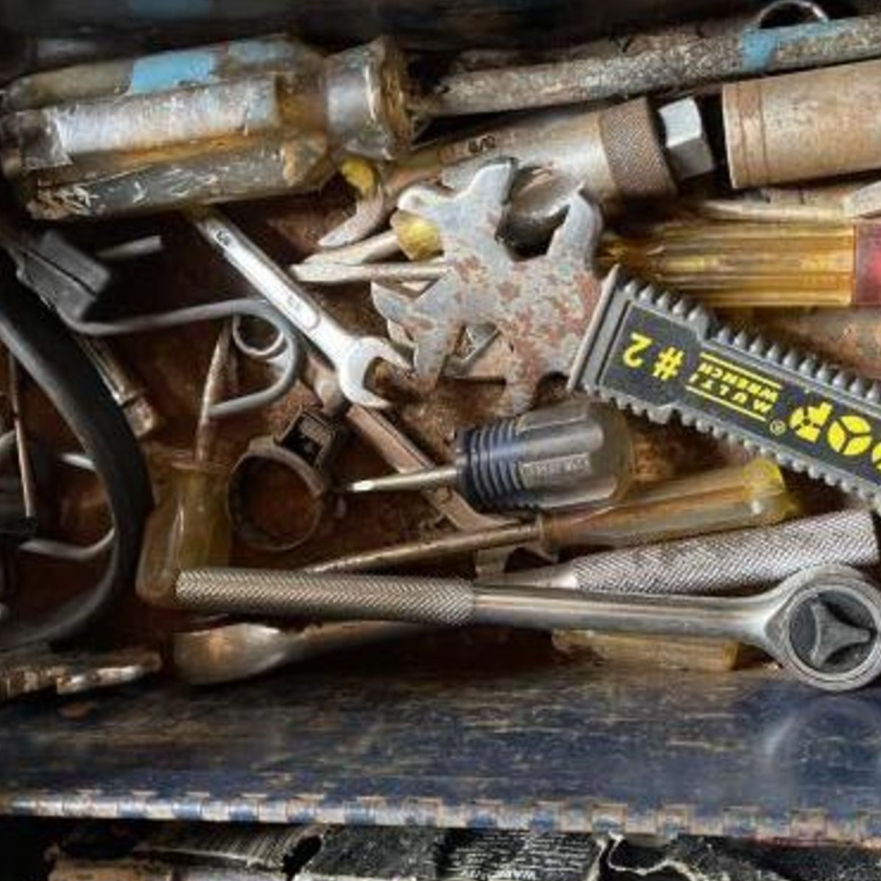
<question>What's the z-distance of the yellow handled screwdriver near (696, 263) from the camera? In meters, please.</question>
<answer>About 0.63m from the camera.</answer>
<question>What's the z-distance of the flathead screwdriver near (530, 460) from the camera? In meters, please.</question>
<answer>About 0.62m from the camera.</answer>
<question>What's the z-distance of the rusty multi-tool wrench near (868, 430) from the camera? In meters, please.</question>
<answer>About 0.61m from the camera.</answer>
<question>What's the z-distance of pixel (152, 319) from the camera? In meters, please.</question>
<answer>About 0.67m from the camera.</answer>
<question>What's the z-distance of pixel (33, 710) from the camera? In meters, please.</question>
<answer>About 0.62m from the camera.</answer>
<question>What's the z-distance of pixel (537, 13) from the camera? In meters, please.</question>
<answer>About 0.64m from the camera.</answer>
